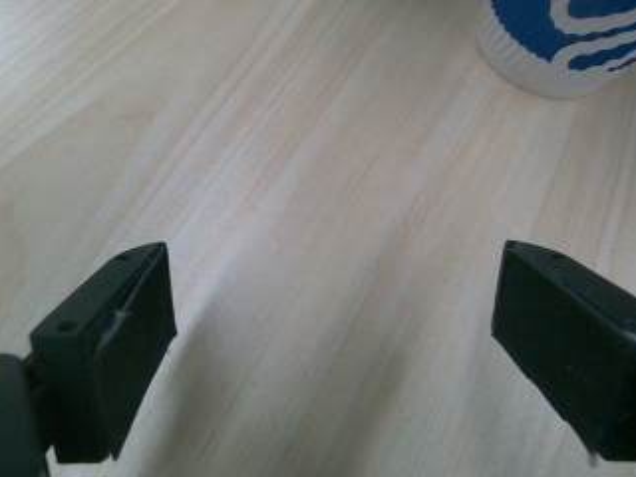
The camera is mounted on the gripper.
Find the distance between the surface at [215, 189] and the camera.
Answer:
about 5.4 inches
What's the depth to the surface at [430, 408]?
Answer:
about 4.8 inches
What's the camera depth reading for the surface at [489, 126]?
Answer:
about 6.4 inches
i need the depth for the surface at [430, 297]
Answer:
about 5.3 inches
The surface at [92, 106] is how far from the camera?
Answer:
about 5.7 inches
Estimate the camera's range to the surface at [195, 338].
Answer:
about 4.7 inches
